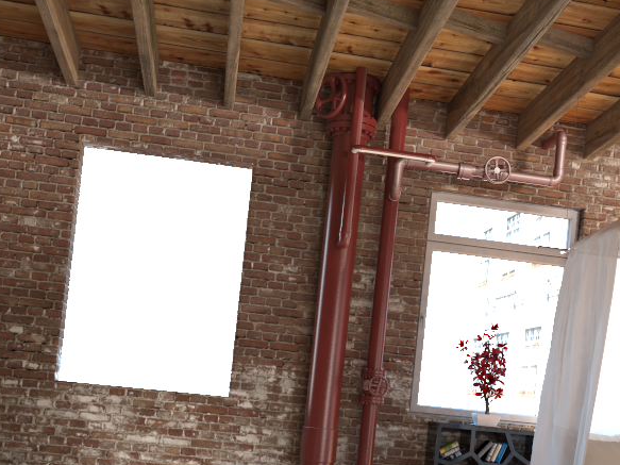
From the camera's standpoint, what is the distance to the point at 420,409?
24.0 feet

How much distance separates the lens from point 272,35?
6.80 meters

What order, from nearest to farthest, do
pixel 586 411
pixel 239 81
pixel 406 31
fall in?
pixel 586 411, pixel 406 31, pixel 239 81

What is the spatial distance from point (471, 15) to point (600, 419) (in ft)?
9.04

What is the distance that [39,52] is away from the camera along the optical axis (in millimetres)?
7374

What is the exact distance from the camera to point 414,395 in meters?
7.34

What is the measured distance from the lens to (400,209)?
295 inches

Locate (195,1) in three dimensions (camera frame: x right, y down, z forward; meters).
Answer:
(-0.75, -1.48, 6.43)

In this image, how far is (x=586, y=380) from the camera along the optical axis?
18.6ft

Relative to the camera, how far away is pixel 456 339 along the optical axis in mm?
7467

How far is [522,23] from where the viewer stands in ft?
19.3

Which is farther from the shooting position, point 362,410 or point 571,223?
point 571,223

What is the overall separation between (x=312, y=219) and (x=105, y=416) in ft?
7.11

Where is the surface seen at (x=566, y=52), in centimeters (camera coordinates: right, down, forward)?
(167, -116, 628)

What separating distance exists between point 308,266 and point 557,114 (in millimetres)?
2158

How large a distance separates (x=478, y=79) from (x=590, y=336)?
211cm

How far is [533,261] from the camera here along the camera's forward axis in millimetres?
7622

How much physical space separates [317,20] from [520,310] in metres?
2.82

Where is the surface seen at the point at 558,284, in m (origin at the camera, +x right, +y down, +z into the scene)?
(2.04, 0.42, 7.63)

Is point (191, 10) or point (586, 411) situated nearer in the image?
point (586, 411)

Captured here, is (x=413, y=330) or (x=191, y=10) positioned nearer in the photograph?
(x=191, y=10)

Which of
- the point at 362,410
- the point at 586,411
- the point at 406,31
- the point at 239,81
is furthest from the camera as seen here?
the point at 239,81

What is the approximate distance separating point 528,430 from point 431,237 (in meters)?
1.72
